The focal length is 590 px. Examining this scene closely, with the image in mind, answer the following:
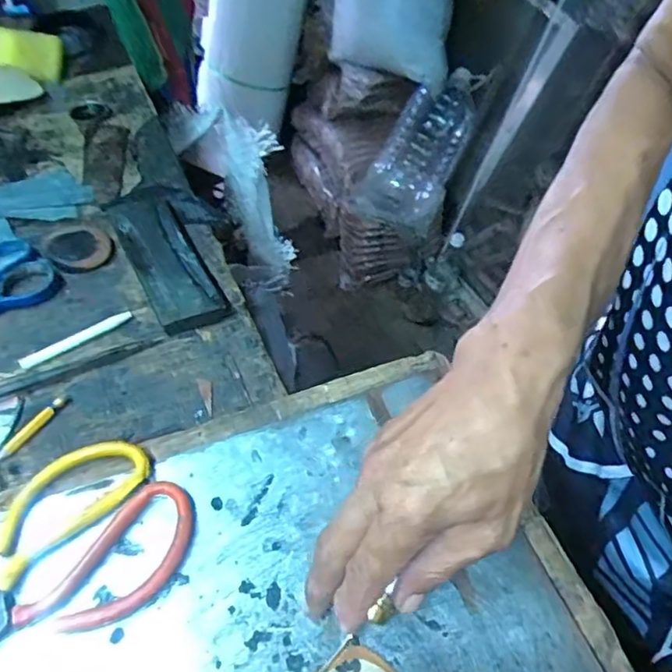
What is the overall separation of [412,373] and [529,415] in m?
0.150

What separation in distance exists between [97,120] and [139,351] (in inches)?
13.82

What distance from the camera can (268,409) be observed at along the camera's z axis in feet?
1.279

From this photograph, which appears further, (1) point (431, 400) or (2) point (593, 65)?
(2) point (593, 65)

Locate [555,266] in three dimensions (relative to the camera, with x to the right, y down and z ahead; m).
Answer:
(0.110, -0.035, 0.295)

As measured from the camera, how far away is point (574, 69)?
163.0cm

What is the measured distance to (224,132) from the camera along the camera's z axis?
907mm

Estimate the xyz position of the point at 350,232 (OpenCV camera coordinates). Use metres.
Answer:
(0.038, -0.275, 1.563)

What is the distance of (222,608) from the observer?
1.039 feet

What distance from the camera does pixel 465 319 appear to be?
164.9 centimetres

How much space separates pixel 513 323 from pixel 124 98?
1.908 ft

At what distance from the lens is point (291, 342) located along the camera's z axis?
4.894 ft

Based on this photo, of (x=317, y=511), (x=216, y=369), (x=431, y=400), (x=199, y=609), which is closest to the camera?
(x=431, y=400)

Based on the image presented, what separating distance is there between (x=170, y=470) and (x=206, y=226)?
0.264 metres

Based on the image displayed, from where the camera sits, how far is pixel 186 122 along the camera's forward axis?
872 mm

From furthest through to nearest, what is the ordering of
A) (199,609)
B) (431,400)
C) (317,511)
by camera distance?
1. (317,511)
2. (199,609)
3. (431,400)

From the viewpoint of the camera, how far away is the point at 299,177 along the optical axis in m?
1.874

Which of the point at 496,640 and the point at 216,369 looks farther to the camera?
the point at 216,369

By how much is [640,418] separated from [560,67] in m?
1.398

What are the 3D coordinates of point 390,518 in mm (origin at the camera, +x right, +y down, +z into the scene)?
(24, 80, 257)

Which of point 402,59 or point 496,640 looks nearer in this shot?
point 496,640

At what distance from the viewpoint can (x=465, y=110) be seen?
1.571m

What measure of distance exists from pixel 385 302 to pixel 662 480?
1.345m
